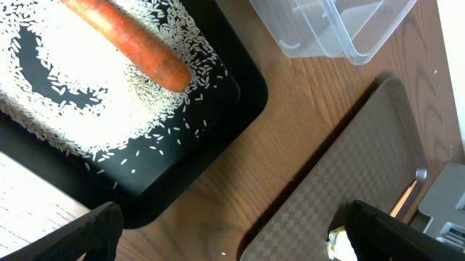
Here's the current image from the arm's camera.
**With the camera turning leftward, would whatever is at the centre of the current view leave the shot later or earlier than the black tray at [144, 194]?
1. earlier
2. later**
1.

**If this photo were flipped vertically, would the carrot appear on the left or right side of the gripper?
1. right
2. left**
2.

